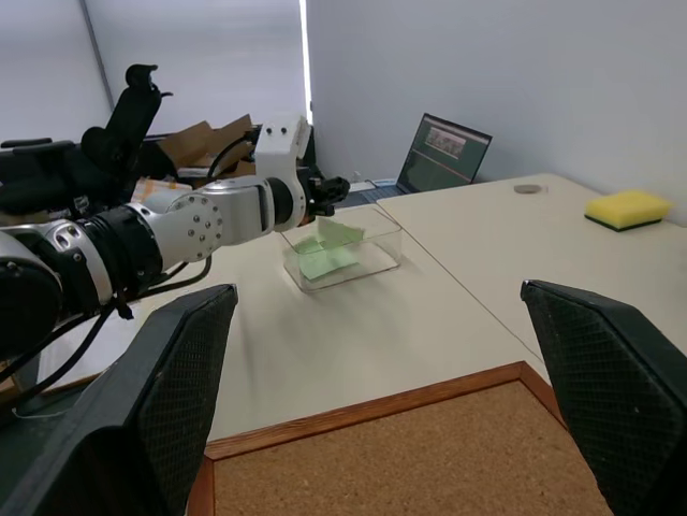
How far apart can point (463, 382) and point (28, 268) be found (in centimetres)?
32.8

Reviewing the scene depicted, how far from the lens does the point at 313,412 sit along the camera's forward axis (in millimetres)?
357

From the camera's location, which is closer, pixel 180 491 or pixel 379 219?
pixel 180 491

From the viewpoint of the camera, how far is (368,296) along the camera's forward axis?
52.1 cm

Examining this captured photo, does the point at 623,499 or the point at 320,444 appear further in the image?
the point at 320,444

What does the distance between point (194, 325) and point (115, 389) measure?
1.8 centimetres

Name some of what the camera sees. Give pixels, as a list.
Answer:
- clear box (344, 253)

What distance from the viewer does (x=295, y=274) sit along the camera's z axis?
0.559 metres

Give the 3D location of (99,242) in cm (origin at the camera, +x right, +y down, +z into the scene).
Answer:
(-15.7, -1.0, 27.5)

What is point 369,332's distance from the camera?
45.5cm

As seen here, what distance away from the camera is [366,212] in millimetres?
751

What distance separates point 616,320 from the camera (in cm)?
7.1

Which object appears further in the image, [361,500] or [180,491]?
[361,500]

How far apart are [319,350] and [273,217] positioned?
14.2 cm

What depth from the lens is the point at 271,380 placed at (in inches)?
15.52

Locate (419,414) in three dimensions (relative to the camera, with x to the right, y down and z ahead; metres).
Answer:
(0.065, 0.127, 0.344)

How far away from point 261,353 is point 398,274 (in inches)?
8.72

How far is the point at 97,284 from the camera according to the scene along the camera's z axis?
0.892 feet
